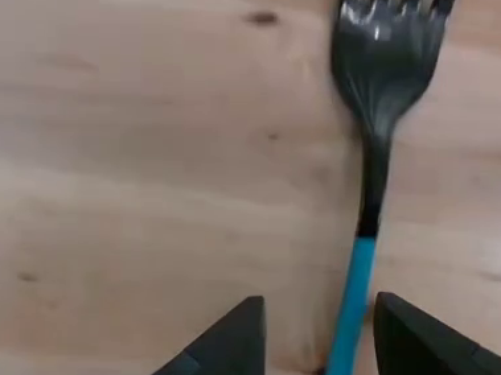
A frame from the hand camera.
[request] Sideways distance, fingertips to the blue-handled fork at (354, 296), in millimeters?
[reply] 10mm to the right.
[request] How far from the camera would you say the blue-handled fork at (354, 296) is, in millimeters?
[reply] Around 112mm.
